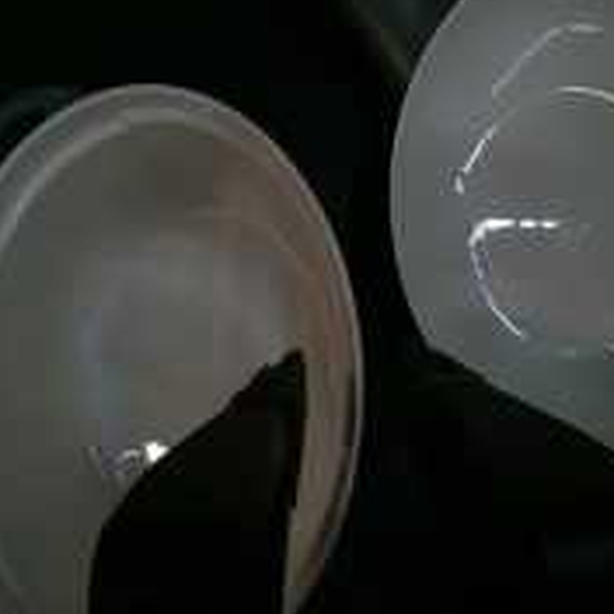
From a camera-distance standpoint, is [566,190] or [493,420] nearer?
[493,420]

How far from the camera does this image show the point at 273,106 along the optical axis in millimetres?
209

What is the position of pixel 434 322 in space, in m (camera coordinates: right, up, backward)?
(0.040, -0.004, -0.171)

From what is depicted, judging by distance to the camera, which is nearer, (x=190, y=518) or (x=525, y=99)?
(x=190, y=518)

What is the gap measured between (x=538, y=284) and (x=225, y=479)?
132 millimetres

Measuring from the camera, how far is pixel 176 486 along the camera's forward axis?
0.08m

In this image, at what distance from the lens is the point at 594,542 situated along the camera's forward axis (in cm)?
7.0

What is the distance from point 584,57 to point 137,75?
166 millimetres

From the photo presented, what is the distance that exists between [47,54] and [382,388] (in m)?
0.17

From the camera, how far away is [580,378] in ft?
0.56

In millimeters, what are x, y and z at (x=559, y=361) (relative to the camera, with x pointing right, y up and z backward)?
(82, -13, -175)

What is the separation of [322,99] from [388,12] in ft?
0.11

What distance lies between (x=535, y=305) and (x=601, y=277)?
23 mm

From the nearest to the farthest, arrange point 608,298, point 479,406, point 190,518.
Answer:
1. point 190,518
2. point 479,406
3. point 608,298

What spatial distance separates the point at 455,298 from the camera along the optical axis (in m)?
0.17

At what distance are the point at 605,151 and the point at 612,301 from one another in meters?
0.04

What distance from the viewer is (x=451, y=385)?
11.3cm

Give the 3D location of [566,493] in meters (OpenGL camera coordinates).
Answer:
(0.036, -0.020, -0.075)

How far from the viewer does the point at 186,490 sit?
8.3 cm

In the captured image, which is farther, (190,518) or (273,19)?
(273,19)

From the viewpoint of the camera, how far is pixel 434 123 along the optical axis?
176 mm

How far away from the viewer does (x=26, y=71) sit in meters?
0.23

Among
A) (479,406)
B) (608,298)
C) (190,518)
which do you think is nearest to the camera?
(190,518)
